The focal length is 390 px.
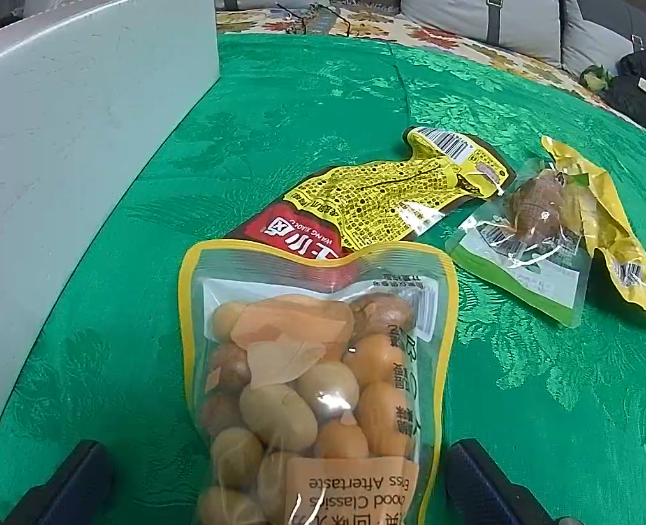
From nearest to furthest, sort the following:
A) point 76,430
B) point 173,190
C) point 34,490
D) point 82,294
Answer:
point 34,490 < point 76,430 < point 82,294 < point 173,190

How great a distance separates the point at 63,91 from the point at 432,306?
16.0 cm

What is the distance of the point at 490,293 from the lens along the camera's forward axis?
15.9cm

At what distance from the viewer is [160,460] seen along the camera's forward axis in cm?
9.8

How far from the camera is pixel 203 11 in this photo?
0.25 metres

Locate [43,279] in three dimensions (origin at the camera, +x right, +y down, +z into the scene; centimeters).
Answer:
(-10.9, 0.3, 12.7)

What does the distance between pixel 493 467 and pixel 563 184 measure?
17.3 cm

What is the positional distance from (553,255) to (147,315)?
0.18 metres

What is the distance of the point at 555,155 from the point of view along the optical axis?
0.24m

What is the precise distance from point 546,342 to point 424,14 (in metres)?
1.22

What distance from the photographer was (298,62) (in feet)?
1.19

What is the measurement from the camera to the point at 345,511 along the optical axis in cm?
6.9

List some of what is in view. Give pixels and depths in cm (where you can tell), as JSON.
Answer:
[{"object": "red-and-yellow packet", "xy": [372, 198], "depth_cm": 17.6}, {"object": "yellow packet", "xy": [608, 229]}, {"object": "green bedspread", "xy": [589, 435], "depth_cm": 11.5}, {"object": "brown snack", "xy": [530, 237], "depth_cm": 17.2}]

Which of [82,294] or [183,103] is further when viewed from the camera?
[183,103]

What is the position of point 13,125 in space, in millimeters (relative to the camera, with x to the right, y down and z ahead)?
(-101, -53, 98)

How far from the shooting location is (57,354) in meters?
0.12

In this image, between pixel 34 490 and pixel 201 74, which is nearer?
pixel 34 490

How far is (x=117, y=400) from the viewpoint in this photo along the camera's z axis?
0.362 feet
